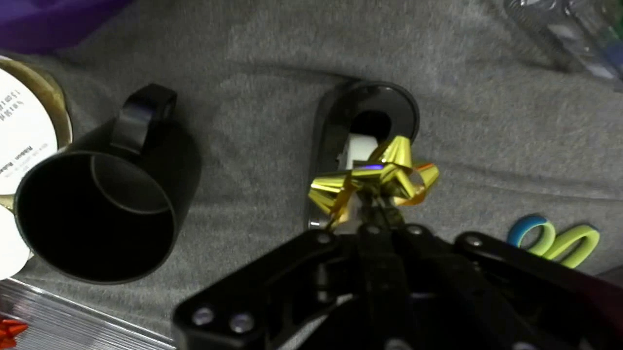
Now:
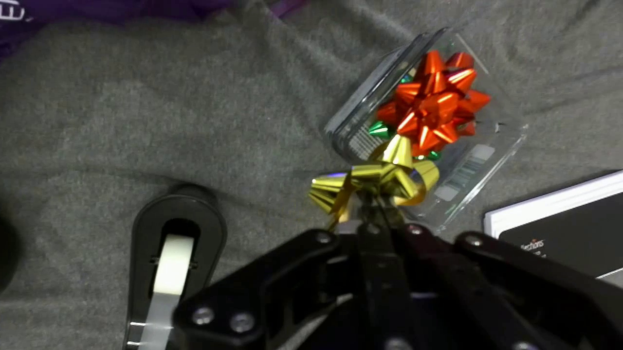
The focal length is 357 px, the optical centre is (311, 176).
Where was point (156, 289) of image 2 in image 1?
hidden
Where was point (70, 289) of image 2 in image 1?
[242, 195]
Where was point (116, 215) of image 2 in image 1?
[283, 118]
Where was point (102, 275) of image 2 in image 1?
[270, 181]
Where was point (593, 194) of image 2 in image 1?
out of view
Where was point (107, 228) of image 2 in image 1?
[274, 134]
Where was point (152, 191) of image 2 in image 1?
[317, 92]
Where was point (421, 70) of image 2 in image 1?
out of view
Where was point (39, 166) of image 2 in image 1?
[210, 69]
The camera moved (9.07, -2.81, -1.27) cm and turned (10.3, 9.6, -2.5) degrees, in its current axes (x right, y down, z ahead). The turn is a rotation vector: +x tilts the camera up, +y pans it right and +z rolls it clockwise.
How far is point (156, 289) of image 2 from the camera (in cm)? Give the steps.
Same point in image 1: hidden, so can't triangulate
Estimated depth ≈ 26.0 cm
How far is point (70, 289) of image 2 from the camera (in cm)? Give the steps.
Same point in image 1: (242, 195)
Lens distortion: small
Without the rotation = (242, 195) rotated by (-10.3, -9.6, 2.5) degrees = (172, 259)
Disparity in x = 172 − 70 = 102 px
Pixels from centre = 172 − 311 = -139 px
Depth = (focal length × move right − pixels from centre × move ahead) ÷ disparity = (357 × 9.07 − (-139) × (-1.27)) ÷ 102 = (3237.99 − 176.53) ÷ 102 = 3061.46 ÷ 102 = 30.0 cm
